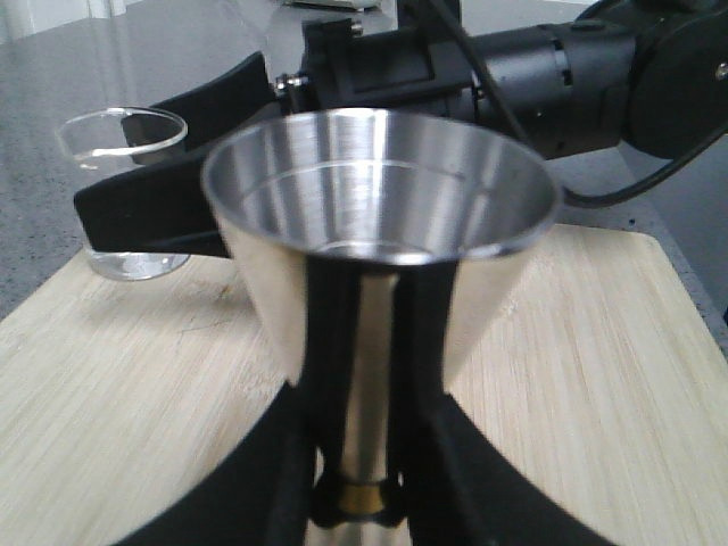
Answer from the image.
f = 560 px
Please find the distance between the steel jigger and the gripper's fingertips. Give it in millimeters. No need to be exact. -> About 40 millimeters.
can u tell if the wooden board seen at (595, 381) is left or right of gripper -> For the wooden board, it's right.
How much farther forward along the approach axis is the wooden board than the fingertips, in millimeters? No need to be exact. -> That'd be 81 millimeters.
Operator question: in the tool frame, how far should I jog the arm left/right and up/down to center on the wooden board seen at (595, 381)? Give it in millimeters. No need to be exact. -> Move 87 millimeters right and 48 millimeters down.
